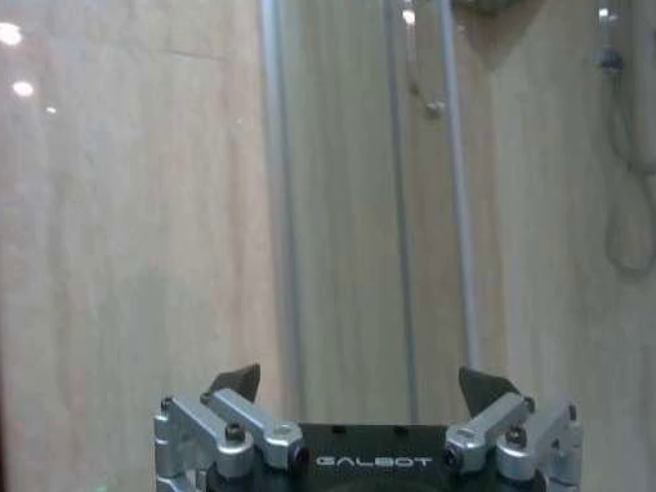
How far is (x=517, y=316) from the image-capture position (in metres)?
1.335

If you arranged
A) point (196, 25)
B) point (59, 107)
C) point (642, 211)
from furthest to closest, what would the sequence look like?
point (642, 211) → point (196, 25) → point (59, 107)

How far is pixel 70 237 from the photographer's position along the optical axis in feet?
2.354

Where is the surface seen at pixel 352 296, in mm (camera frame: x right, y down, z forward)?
(44, 69, 767)

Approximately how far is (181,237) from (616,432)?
1.185 metres

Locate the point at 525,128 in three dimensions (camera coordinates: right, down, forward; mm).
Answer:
(610, -275, 1281)

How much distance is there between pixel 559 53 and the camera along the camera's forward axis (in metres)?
1.183

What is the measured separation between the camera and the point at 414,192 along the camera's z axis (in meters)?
0.624

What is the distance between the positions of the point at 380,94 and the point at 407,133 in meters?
0.084

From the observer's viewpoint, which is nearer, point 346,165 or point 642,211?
point 346,165

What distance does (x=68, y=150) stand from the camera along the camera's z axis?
719 millimetres

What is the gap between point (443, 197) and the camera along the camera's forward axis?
0.595 metres

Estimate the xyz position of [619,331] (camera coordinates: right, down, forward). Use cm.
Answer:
(78.3, 17.3, 110.6)

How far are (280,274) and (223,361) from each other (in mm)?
177

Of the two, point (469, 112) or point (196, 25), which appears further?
point (469, 112)

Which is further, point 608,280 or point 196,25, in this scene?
point 608,280

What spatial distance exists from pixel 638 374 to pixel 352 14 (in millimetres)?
1013

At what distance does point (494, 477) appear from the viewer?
122 millimetres

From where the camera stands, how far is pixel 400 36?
2.055 feet

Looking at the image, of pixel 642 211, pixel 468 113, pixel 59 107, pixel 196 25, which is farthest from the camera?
pixel 468 113

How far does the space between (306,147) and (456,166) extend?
14.57 inches

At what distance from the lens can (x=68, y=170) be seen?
71.9 centimetres

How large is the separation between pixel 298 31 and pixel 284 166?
0.697 feet
